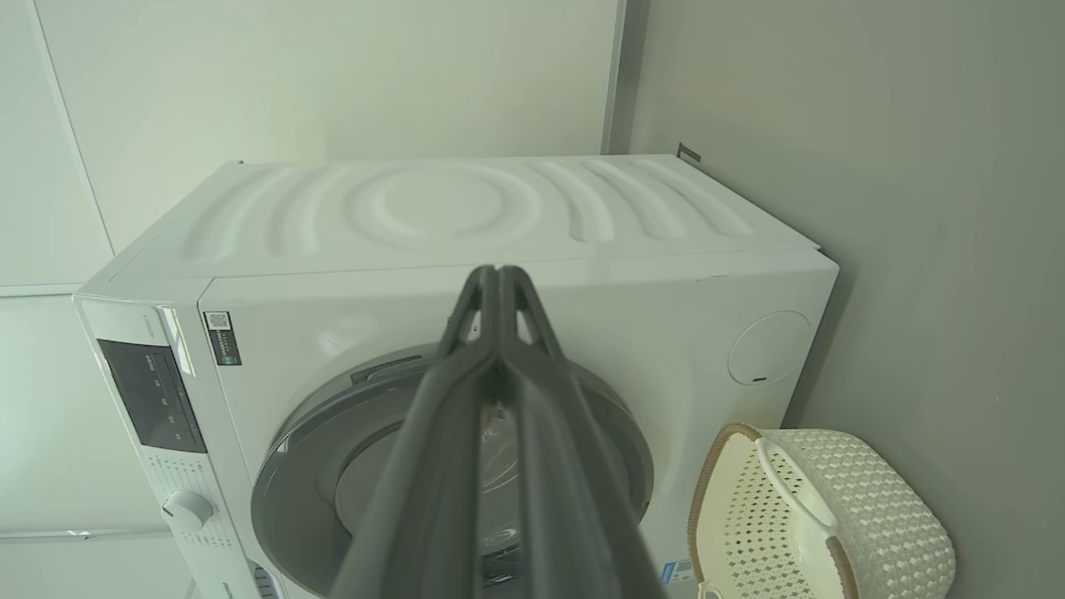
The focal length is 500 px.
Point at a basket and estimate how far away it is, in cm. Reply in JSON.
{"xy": [783, 547], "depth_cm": 61.7}
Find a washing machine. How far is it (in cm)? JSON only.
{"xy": [264, 313], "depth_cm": 47.6}
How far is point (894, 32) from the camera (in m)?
0.475
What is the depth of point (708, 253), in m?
0.568
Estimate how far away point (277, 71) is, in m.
0.964
